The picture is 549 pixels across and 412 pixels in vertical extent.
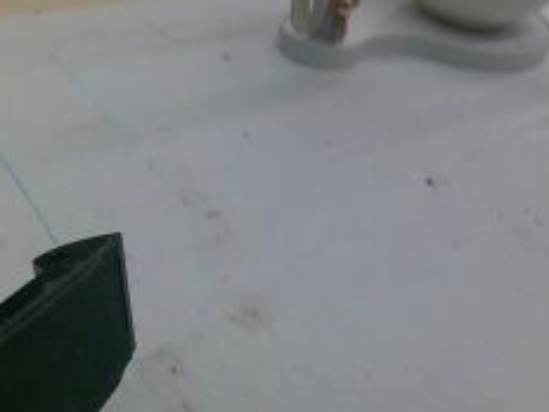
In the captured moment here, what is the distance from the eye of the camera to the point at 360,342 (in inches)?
7.43

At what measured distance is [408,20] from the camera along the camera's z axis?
38.1 centimetres

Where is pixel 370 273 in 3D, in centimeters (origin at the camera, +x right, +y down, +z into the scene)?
(4.1, 2.9, 21.4)

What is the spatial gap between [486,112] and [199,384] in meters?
0.254

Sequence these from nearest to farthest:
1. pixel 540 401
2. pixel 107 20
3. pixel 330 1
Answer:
pixel 540 401 → pixel 330 1 → pixel 107 20

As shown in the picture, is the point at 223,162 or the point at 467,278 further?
the point at 223,162

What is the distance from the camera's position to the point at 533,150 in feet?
0.979

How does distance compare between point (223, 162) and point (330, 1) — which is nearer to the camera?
point (223, 162)

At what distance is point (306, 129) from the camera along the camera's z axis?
286 mm

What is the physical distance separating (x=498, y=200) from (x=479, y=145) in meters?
0.048

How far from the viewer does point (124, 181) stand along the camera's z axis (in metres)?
0.240

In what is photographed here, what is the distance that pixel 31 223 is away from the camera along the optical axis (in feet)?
0.710

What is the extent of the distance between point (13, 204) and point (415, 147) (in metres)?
0.200

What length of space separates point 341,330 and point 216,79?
0.597ft

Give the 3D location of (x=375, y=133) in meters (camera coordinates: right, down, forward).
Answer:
(0.058, -0.041, 0.290)

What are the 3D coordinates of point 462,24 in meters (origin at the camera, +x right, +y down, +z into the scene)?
(0.143, -0.137, 0.382)

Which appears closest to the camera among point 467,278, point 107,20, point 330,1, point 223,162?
point 467,278

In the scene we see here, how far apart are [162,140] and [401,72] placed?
17.7 cm

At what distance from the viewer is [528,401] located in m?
0.176

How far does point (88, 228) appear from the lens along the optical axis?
0.217 meters

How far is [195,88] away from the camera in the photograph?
0.304m

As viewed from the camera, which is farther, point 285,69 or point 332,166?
point 285,69

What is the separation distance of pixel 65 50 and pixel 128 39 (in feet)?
0.130
